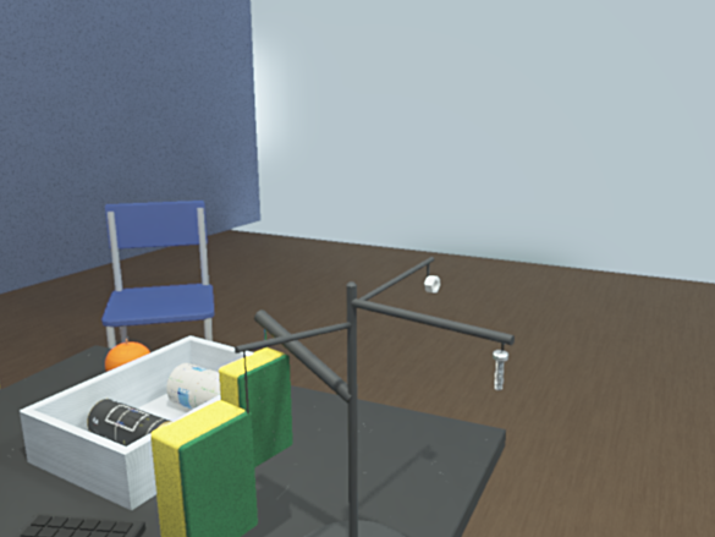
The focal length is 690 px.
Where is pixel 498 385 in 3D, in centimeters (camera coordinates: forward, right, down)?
(54.5, 11.2, 9.3)

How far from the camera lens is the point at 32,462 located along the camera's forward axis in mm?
916

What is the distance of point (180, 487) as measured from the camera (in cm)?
51.2

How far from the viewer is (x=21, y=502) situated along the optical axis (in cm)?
83.8

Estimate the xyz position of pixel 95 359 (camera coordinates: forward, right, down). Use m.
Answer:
(1.244, -0.466, 0.162)

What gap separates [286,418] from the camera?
717mm

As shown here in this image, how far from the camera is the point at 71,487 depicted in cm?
86.5

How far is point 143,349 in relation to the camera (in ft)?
3.713

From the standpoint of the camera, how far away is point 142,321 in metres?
2.798

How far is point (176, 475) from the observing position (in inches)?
20.07

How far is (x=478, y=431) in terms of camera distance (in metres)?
0.986

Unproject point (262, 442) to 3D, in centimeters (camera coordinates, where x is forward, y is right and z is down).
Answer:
(69.3, -9.5, 17.4)
